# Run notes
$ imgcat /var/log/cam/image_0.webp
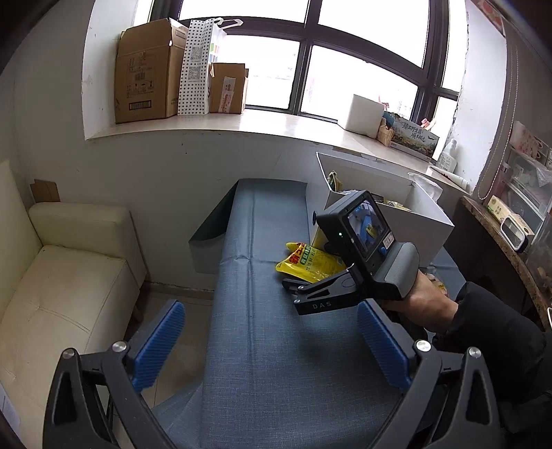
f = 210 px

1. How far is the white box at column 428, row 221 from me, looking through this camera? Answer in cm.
31.5 cm
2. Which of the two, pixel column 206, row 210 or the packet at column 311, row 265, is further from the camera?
pixel column 206, row 210
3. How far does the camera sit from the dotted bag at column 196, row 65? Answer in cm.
56.3 cm
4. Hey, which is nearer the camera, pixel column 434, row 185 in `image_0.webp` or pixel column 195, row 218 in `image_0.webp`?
pixel column 434, row 185 in `image_0.webp`
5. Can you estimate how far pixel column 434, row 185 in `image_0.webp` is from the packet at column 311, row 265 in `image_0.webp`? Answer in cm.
47.8 cm
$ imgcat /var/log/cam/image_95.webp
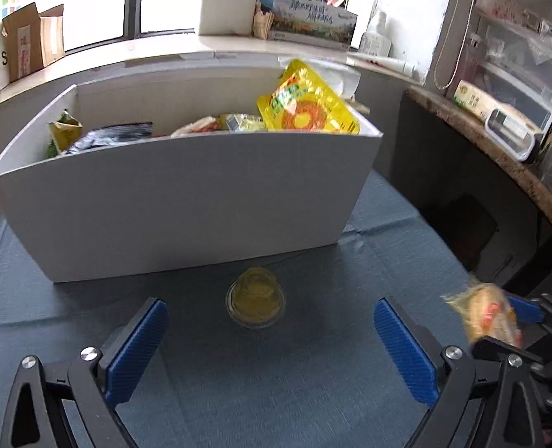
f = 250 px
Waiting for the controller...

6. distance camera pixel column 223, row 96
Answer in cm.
29.1 cm
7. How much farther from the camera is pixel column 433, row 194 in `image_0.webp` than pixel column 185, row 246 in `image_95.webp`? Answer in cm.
32.2 cm
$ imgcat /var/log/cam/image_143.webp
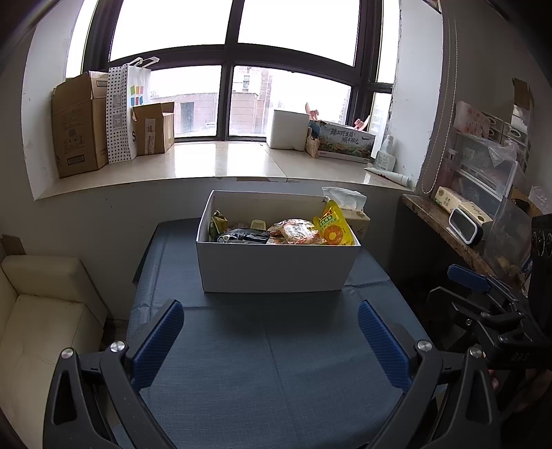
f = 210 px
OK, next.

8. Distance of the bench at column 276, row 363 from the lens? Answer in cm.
29.0 cm
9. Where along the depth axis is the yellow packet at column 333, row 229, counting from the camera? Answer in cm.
43.8 cm
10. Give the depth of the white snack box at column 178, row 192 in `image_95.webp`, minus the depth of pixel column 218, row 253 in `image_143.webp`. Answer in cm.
-18.8 cm
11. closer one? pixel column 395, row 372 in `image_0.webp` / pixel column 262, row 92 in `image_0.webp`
pixel column 395, row 372 in `image_0.webp`
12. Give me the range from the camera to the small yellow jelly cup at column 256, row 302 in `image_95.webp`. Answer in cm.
18.2 cm
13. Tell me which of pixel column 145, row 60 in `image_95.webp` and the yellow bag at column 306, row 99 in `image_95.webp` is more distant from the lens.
pixel column 145, row 60 in `image_95.webp`
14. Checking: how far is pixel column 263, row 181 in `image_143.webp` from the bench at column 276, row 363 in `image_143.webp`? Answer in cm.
44.8 cm
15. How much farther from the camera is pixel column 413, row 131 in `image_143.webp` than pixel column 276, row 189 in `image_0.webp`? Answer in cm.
10.6 cm
